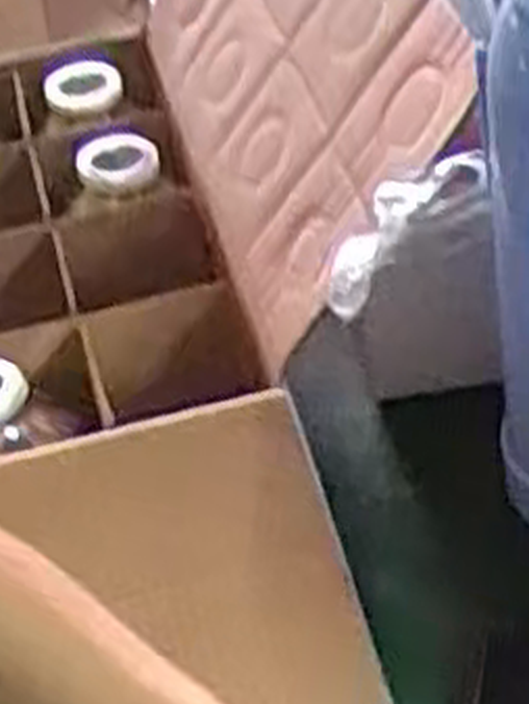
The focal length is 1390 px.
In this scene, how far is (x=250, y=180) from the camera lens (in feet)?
3.105

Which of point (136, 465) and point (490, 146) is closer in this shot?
point (490, 146)

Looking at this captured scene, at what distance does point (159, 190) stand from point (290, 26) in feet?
0.496

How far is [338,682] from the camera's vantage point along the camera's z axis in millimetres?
699

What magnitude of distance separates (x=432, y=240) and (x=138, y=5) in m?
0.778

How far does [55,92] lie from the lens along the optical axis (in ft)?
3.603

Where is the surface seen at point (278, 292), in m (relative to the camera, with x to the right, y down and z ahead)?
(0.009, -0.035, 0.865)

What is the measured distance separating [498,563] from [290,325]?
19.5 cm

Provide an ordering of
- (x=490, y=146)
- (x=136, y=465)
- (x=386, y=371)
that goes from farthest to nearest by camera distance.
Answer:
(x=386, y=371), (x=136, y=465), (x=490, y=146)

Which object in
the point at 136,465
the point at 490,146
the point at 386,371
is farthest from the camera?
the point at 386,371

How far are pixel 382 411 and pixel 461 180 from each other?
0.192m

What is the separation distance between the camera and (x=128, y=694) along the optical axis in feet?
1.462

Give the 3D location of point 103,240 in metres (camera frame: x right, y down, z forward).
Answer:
(-0.112, -0.076, 1.020)

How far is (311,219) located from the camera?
0.849 m

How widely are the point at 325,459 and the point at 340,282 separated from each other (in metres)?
0.122

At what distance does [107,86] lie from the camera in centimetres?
108.1

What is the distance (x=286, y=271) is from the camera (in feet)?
2.812

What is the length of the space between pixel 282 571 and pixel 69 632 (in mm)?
293

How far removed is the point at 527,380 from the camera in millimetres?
726

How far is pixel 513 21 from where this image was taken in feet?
2.050

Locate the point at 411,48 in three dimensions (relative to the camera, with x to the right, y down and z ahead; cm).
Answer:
(8.2, -16.4, 79.2)
